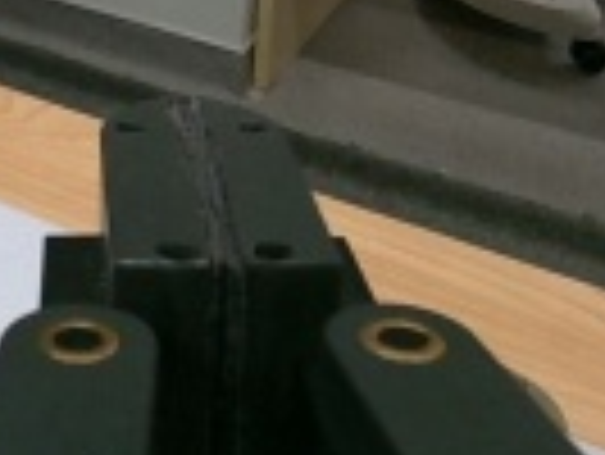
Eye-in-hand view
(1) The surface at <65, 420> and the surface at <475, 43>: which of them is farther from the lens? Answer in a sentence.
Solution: The farther one is the surface at <475, 43>.
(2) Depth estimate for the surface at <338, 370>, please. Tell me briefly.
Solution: 7.1 cm from the camera.
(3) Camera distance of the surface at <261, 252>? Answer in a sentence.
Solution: Its depth is about 8.3 cm.
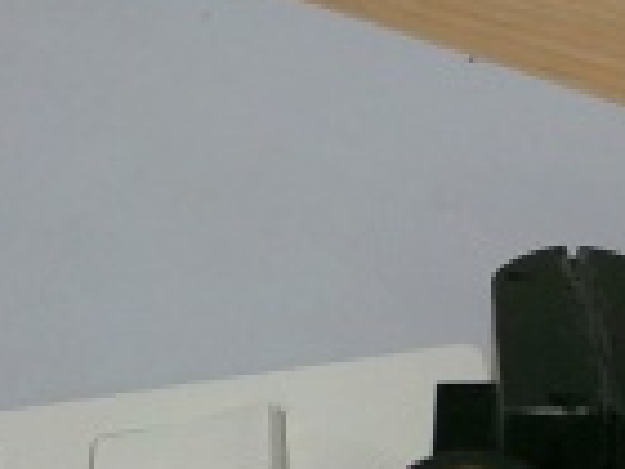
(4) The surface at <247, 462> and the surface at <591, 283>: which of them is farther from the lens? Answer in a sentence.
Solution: The farther one is the surface at <247, 462>.
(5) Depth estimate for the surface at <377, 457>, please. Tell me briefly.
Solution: 14.7 cm from the camera.
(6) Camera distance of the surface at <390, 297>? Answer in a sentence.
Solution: Its depth is about 20.3 cm.
